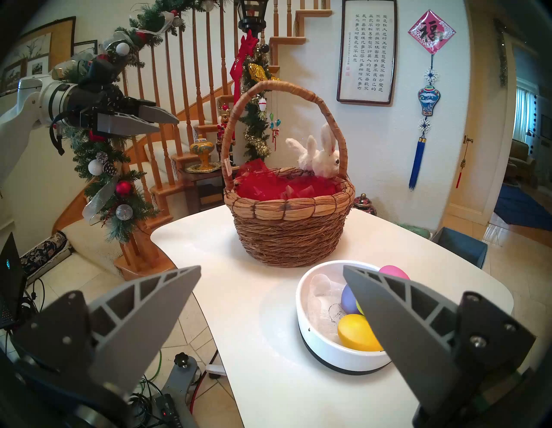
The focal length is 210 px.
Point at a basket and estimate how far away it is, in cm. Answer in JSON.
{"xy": [292, 232], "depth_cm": 31.2}
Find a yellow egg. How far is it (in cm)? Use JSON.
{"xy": [355, 333], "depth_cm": 19.1}
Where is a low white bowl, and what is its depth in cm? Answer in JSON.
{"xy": [345, 360], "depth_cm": 18.0}
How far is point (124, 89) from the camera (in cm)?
104.1
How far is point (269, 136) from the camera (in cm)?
140.8
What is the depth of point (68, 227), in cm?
162.8
